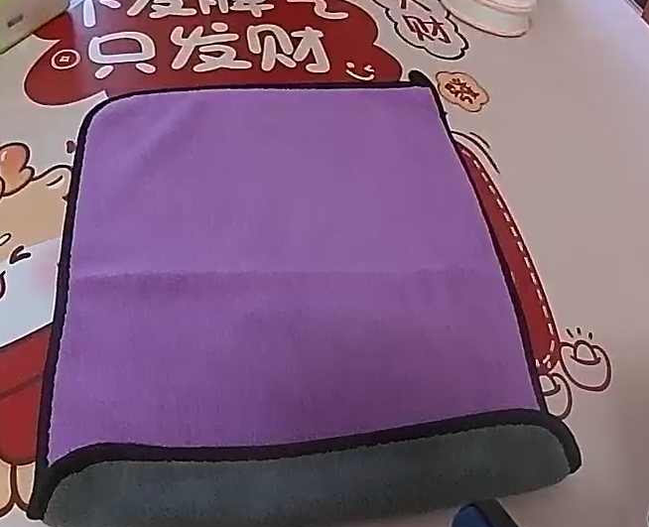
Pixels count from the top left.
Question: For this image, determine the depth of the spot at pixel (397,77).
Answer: Approximately 524 mm

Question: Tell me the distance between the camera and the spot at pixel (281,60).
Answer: Approximately 512 mm

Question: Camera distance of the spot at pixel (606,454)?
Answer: Approximately 347 mm

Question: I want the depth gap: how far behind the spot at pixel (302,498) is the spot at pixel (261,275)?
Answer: Approximately 85 mm

